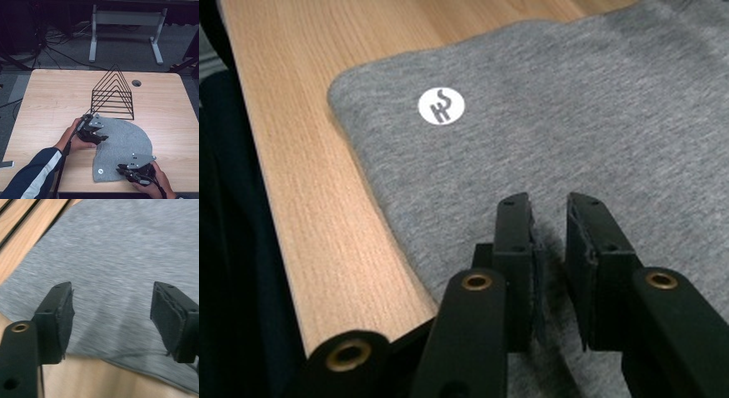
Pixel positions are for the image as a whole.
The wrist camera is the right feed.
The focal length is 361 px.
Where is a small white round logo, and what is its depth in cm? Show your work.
Position in the image: (441, 105)
Edge pixels: (418, 106), (465, 106)
Size in pixels = 465 - 418 = 47 px
Real size ≈ 2.1 cm
Depth = focal length · real size / size in pixels = 361 · 2.1 / 47 = 16.1 cm
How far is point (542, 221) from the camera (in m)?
0.12
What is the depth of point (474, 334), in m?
0.06
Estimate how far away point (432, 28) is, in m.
0.18
